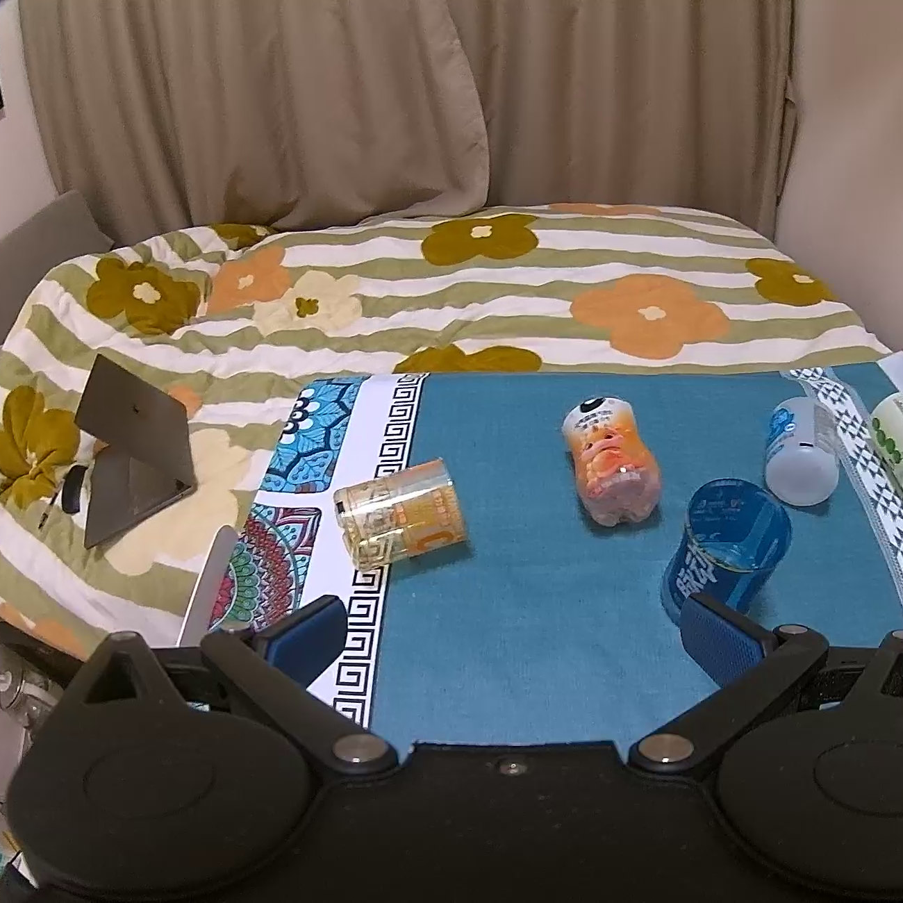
The width of the yellow cup @ (402, 518) is 77 mm.
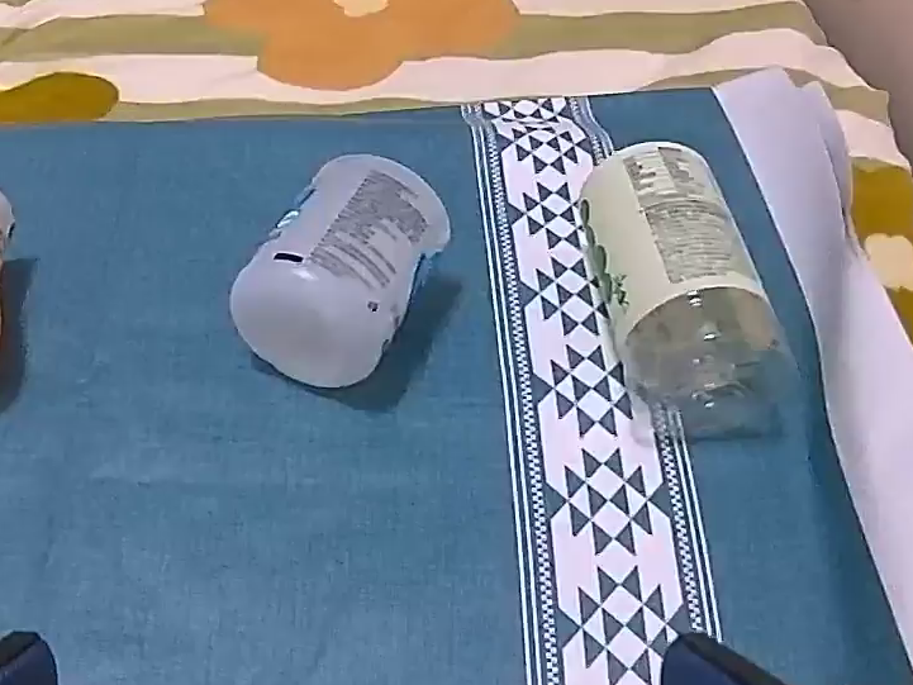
The width of the white cup @ (341, 269) is 56 mm.
